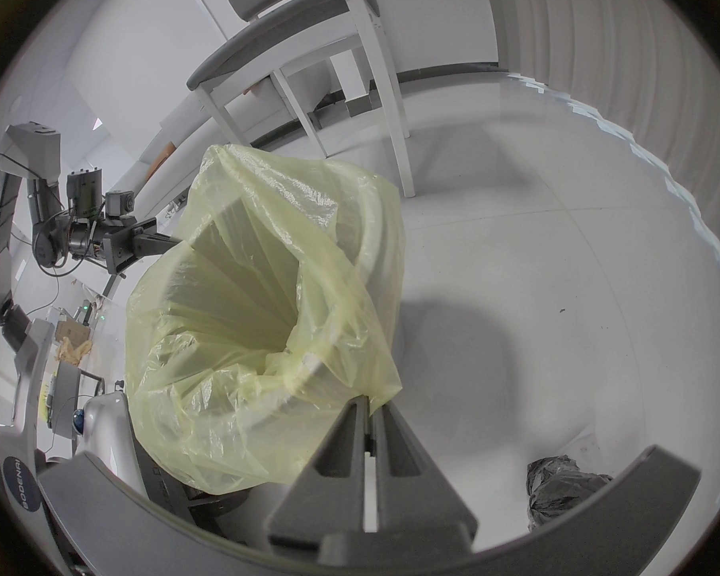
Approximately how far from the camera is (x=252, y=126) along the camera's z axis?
0.950 metres

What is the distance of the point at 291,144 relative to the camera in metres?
1.048

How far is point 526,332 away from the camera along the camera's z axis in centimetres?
24.0

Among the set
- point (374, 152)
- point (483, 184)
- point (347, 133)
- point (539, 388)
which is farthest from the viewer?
point (347, 133)

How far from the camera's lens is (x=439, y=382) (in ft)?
0.836

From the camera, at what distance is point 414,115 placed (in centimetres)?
73.1

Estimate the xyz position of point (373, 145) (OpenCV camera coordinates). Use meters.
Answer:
(0.047, -0.520, 0.665)

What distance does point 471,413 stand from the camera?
221mm

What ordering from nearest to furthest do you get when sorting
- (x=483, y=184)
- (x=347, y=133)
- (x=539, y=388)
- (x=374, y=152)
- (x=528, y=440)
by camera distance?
1. (x=528, y=440)
2. (x=539, y=388)
3. (x=483, y=184)
4. (x=374, y=152)
5. (x=347, y=133)

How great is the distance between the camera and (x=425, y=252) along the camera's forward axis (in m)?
0.366

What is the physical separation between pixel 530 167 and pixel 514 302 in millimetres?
402

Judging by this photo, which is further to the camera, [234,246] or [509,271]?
[509,271]

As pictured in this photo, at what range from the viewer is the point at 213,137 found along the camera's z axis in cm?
95.3

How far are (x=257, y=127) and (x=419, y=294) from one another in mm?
1358

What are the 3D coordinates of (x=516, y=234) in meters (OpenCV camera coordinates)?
(0.288, -0.100, 0.316)

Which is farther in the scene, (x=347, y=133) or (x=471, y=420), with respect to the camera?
(x=347, y=133)

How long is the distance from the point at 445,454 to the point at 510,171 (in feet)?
1.968

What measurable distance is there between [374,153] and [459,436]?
0.776 metres

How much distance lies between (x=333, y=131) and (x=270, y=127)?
1.358ft

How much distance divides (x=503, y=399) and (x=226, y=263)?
0.374 metres

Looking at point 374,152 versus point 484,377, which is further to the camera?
point 374,152

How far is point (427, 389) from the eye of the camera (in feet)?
0.841

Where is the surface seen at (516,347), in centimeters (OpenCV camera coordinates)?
(21.8, 8.3, 23.7)
